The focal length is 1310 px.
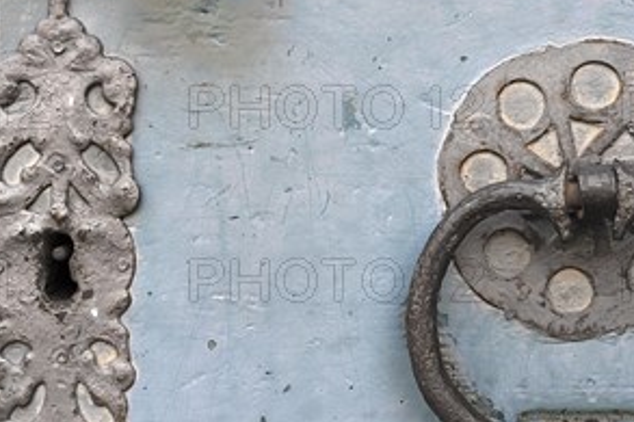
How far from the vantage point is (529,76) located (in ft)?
2.37

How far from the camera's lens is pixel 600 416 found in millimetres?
723

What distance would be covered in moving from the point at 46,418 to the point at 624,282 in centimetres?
33

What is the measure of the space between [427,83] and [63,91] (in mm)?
203

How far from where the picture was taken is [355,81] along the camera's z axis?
0.73 m

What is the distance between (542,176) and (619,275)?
70 millimetres

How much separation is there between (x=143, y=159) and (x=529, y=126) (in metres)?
0.22

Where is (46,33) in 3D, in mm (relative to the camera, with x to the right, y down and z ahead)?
(-151, -99, 737)

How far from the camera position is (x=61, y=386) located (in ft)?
2.43

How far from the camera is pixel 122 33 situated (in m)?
0.74

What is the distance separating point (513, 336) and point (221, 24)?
239mm

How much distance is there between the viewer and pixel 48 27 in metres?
0.74

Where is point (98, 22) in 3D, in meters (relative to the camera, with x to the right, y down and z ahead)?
(-0.12, -0.11, 0.74)

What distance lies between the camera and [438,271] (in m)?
0.67

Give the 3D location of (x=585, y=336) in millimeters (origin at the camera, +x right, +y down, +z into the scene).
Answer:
(149, 70, 721)

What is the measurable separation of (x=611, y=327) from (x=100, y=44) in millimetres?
326

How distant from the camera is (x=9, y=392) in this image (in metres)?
0.74

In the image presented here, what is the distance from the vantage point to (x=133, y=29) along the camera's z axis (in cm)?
74
